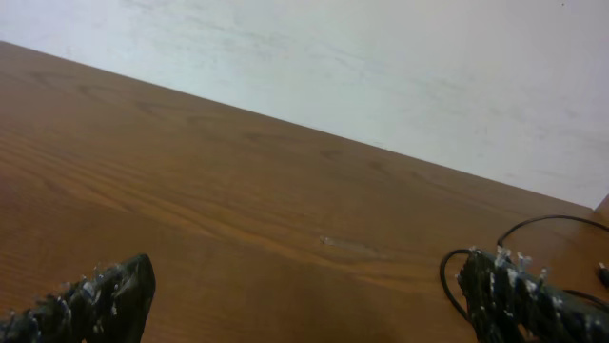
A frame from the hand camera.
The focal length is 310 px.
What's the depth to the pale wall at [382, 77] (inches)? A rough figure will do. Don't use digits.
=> Twenty-two inches.
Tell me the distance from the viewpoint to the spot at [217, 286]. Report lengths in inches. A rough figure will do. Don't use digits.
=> Eleven inches.
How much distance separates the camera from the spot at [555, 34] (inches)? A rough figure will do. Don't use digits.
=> Nineteen inches.
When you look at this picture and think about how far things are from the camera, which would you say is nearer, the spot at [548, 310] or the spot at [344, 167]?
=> The spot at [548, 310].
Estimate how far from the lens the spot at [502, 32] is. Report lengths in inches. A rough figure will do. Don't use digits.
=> Nineteen inches.
